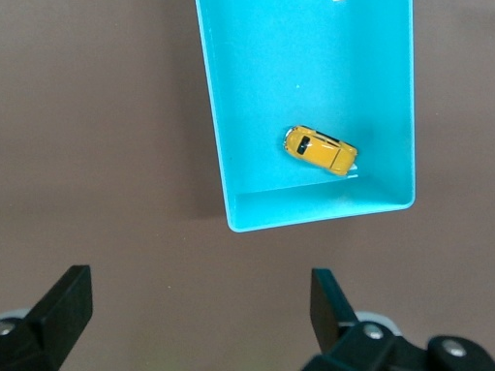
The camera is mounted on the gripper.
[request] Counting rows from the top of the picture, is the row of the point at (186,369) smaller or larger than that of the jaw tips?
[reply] Larger.
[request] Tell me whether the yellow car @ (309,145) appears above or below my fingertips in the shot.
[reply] Above.
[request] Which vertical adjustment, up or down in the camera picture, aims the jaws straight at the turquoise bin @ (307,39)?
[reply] Up.
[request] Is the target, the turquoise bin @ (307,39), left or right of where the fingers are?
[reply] Right.
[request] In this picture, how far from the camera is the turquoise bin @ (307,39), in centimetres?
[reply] 52.1cm.
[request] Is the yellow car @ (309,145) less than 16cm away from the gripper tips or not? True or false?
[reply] False.
